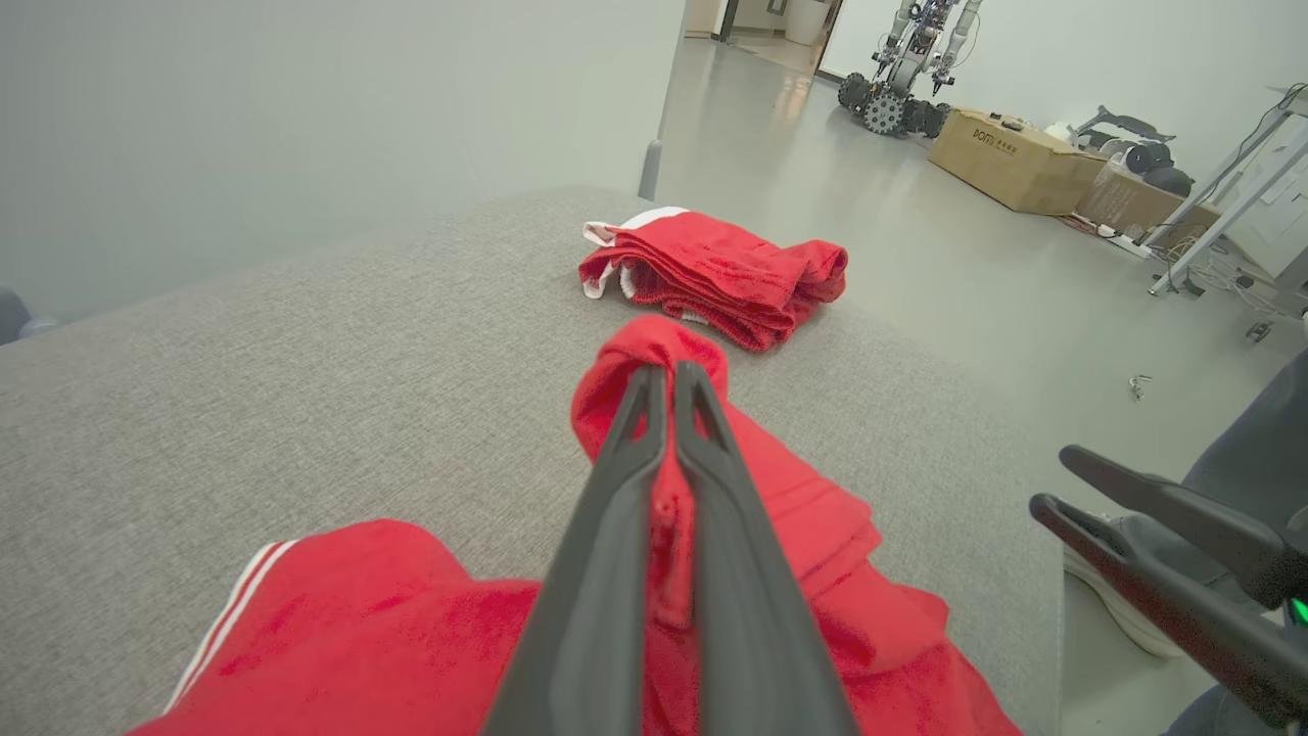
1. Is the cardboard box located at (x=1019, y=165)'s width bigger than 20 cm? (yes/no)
yes
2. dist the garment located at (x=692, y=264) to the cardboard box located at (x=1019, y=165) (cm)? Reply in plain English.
In the real scene, the garment located at (x=692, y=264) and the cardboard box located at (x=1019, y=165) are separated by 244.9 cm, point to point.
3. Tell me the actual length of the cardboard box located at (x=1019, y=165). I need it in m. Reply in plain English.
Physically, the cardboard box located at (x=1019, y=165) is about 0.707 m in length.
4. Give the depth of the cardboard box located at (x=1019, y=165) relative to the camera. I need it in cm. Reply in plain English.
The cardboard box located at (x=1019, y=165) lies at roughly 205.5 cm from the camera.
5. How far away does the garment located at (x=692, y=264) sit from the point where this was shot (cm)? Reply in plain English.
The garment located at (x=692, y=264) appears at a camera distance of 29.8 cm.
